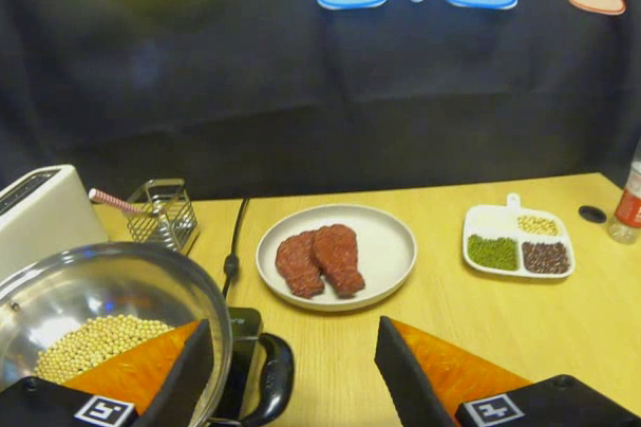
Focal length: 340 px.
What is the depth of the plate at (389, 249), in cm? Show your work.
Physical span ≈ 20.8 cm
Opposite edges: (256, 257), (415, 257)
Span in the image = 415 − 256 = 159 px
Depth = focal length × physical span / span in the image = 340 × 20.8 / 159 = 44.5 cm
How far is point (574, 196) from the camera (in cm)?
47.5
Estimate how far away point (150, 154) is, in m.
0.64
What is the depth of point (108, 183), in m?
0.66
